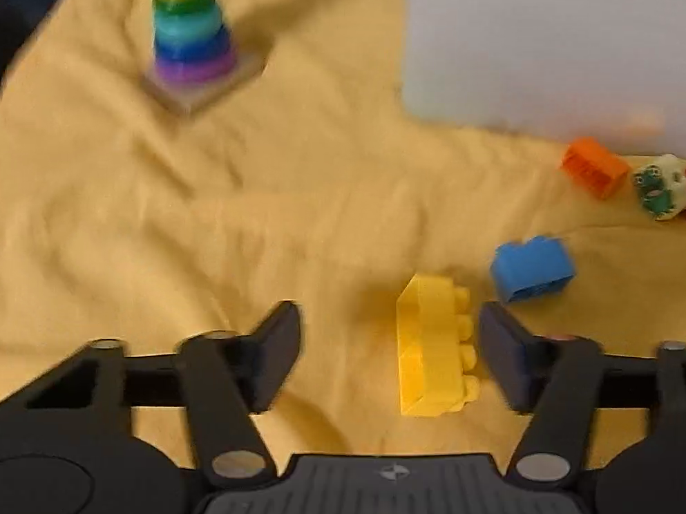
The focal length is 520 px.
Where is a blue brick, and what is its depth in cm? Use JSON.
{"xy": [531, 269], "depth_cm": 20.3}
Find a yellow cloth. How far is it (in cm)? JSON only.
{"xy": [182, 229], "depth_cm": 21.1}
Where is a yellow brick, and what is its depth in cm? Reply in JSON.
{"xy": [434, 355], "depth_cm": 16.9}
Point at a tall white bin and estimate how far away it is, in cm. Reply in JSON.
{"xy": [563, 16], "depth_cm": 21.2}
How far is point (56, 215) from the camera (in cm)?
21.0
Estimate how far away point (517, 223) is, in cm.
23.1
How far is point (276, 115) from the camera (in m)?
0.275
